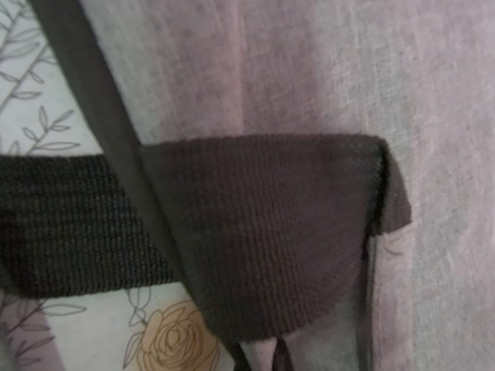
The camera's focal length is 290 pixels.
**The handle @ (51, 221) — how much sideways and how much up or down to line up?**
You'd go 0.053 m left and 0.048 m up.

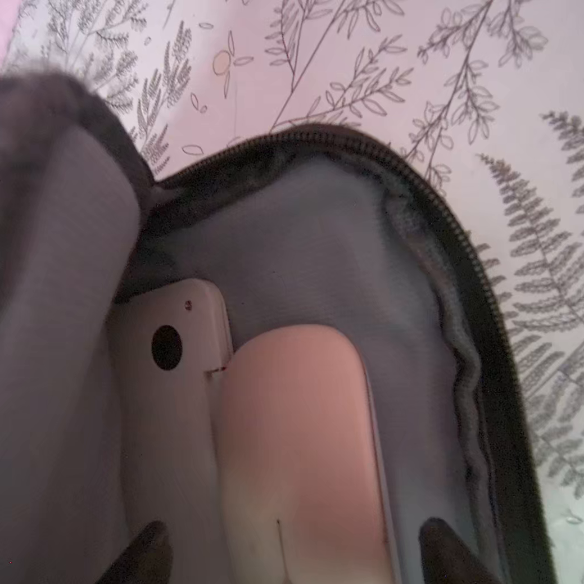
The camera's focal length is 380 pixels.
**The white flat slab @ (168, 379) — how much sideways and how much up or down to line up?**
You'd go 0.048 m left and 0.011 m up.

